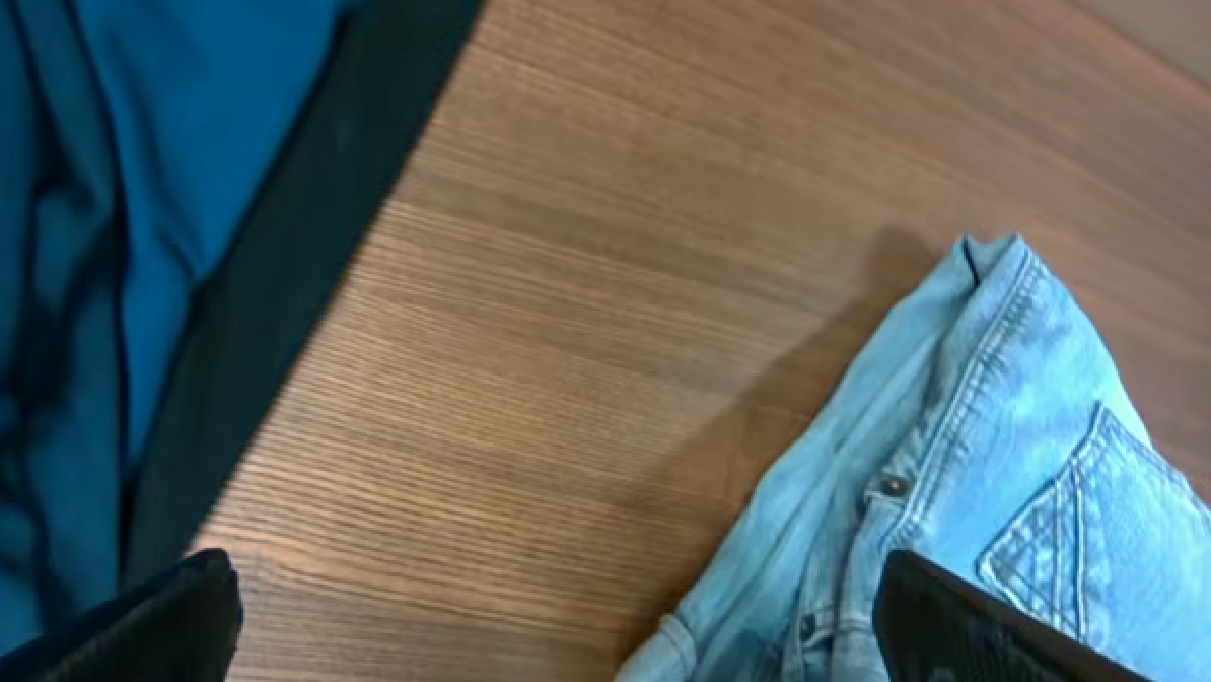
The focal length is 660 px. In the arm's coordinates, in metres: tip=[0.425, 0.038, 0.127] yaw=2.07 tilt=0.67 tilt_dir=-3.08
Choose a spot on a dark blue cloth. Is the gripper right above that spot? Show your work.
Dark blue cloth: at (108, 94)
Going straight down, the gripper lands at: (429, 502)
Offset right in the picture ≈ -0.100 m
Offset up in the picture ≈ 0.118 m
Picture right, in the arm's axes = (cos(yaw), sin(yaw)) = (cos(2.07), sin(2.07)) = (-0.479, 0.878)
Picture up, in the arm's axes = (-sin(yaw), cos(yaw)) = (-0.878, -0.479)
Move = offset right × picture right + offset up × picture up = -0.100 × (-0.479, 0.878) + 0.118 × (-0.878, -0.479) = (-0.056, -0.144) m
New position = tip + move = (0.425, 0.038) + (-0.056, -0.144) = (0.369, -0.106) m
Distance to move = √((-0.056)² + (-0.144)²) = 0.155 m
Lined up (within 0.02 m)? 0.155 ≥ 0.02, so no
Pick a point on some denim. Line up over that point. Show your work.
Denim: at (974, 459)
Going straight down, the gripper lands at: (429, 502)
Offset right in the picture ≈ 0.180 m
Offset up in the picture ≈ 0.016 m
Picture right, in the arm's axes = (cos(yaw), sin(yaw)) = (cos(2.07), sin(2.07)) = (-0.479, 0.878)
Picture up, in the arm's axes = (-sin(yaw), cos(yaw)) = (-0.878, -0.479)
Move = offset right × picture right + offset up × picture up = 0.180 × (-0.479, 0.878) + 0.016 × (-0.878, -0.479) = (-0.100, 0.150) m
New position = tip + move = (0.425, 0.038) + (-0.100, 0.150) = (0.325, 0.188) m
Distance to move = √((-0.100)² + 0.150²) = 0.180 m
Lined up before moving (within 0.02 m)? 0.180 ≥ 0.02, so no
